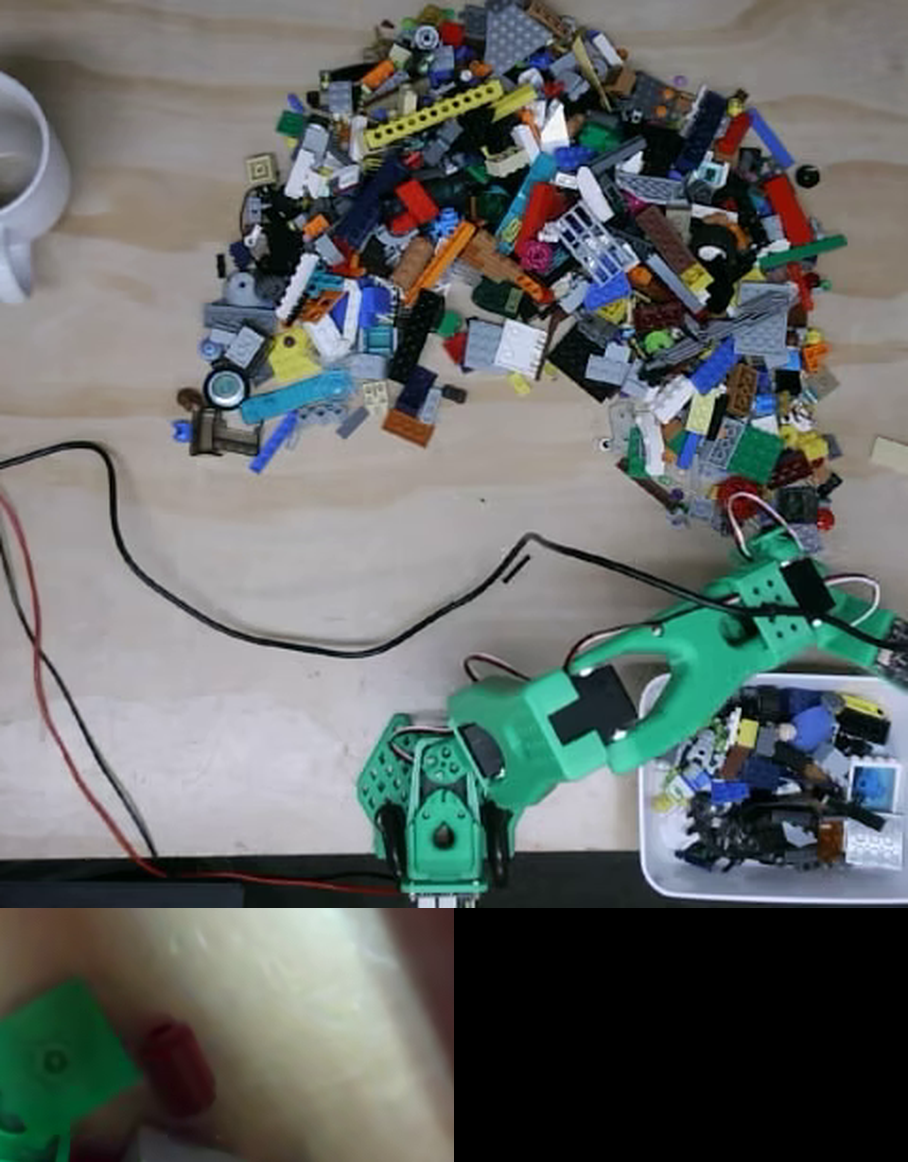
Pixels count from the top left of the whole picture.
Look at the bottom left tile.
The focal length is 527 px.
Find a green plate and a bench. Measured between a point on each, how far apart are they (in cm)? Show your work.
Green plate: at (42, 1086), depth ~ 10.9 cm
Bench: at (320, 969), depth ~ 10.6 cm
Gap in the image plane ~ 6.1 cm
Depth gap = 10.9 - 10.6 = 0.3 cm
Distance = sqrt(gap in the image plane**2 + depth gap**2) = sqrt(6.1**2 + 0.3**2) = 6.1 cm
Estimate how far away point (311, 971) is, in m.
0.106
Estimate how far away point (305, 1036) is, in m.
0.111
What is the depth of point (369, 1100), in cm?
11.7
